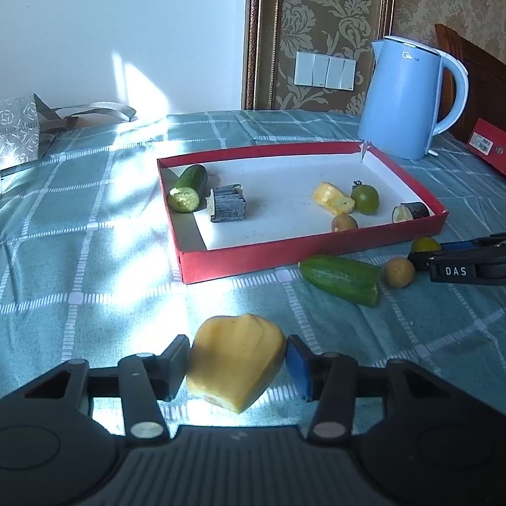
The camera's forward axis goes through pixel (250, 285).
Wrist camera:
With the camera at the origin and axes x forward, y left, z up, what are the coordinates of the yellow peeled fruit chunk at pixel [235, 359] in centimetres?
Answer:
(13.4, 0.1, -4.2)
